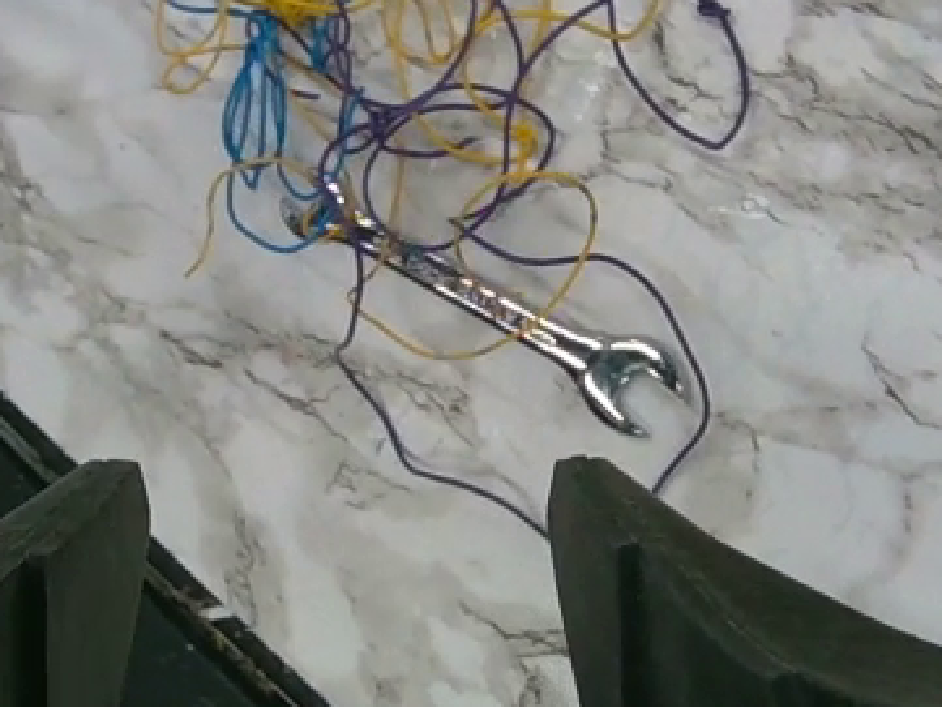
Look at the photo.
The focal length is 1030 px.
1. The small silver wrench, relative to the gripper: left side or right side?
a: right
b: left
a
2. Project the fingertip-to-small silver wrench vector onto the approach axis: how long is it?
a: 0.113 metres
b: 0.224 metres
a
